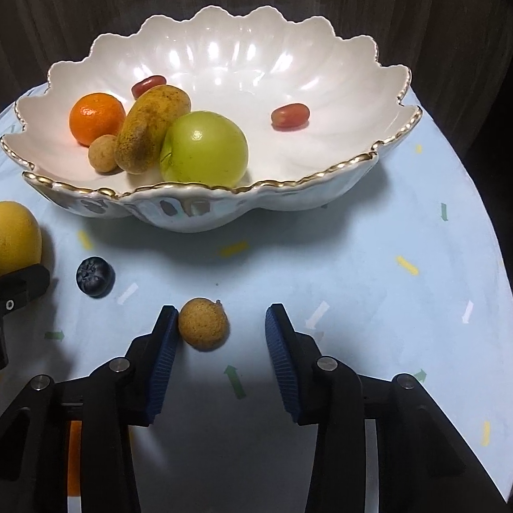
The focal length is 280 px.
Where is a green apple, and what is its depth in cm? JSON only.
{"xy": [204, 149], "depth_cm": 12.4}
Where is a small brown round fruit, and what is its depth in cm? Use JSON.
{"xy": [201, 318], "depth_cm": 10.6}
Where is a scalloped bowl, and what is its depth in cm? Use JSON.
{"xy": [241, 68], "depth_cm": 23.7}
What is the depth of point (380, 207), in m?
0.15
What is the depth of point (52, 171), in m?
0.13
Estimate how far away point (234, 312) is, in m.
0.13
